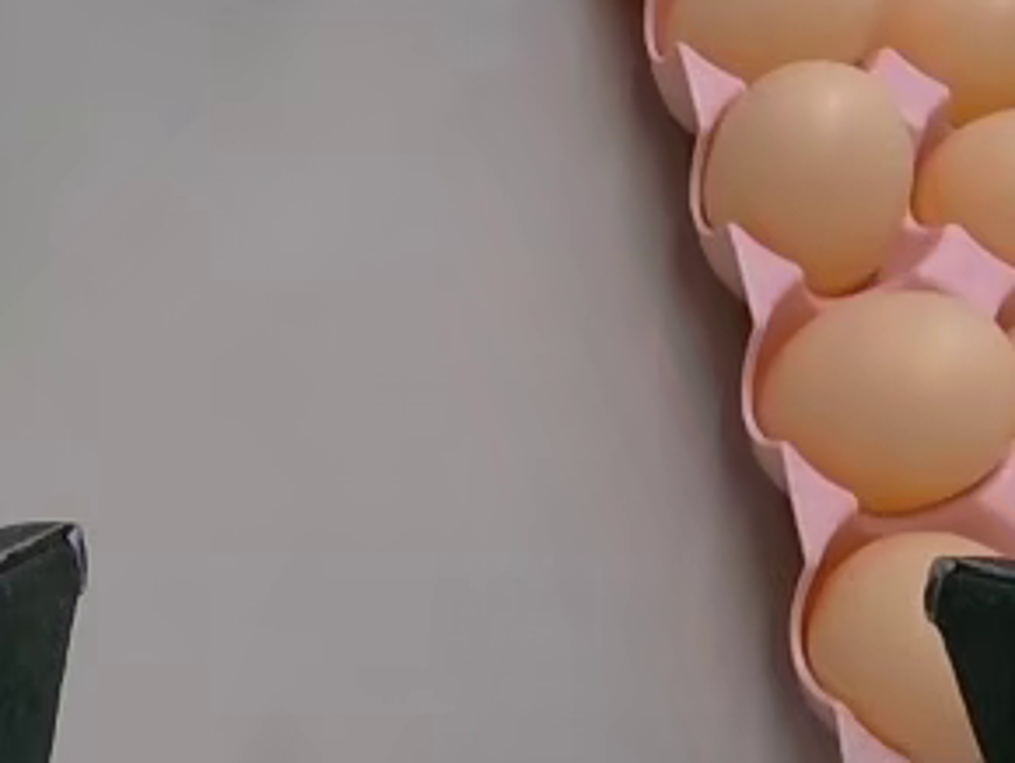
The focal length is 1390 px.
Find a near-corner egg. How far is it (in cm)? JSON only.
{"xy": [897, 390], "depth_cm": 23.4}
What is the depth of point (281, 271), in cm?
26.8
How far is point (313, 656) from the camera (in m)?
0.23
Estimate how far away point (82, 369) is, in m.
0.25
